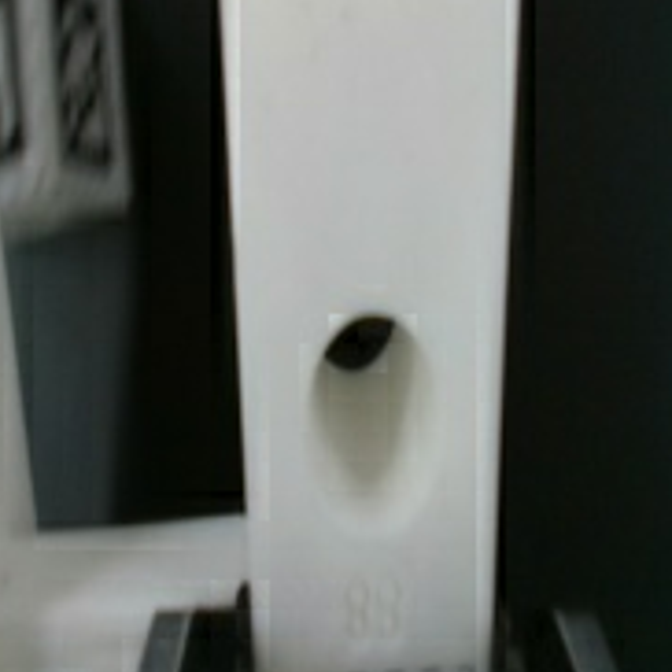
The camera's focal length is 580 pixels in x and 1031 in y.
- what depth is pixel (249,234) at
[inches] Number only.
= 3.8
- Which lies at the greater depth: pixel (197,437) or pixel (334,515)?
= pixel (197,437)
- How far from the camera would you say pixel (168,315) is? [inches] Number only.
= 5.4
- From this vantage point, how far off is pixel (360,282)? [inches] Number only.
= 3.9
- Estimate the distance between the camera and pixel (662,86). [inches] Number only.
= 5.0
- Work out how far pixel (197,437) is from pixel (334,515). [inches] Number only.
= 1.9
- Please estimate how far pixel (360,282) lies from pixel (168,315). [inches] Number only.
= 2.3
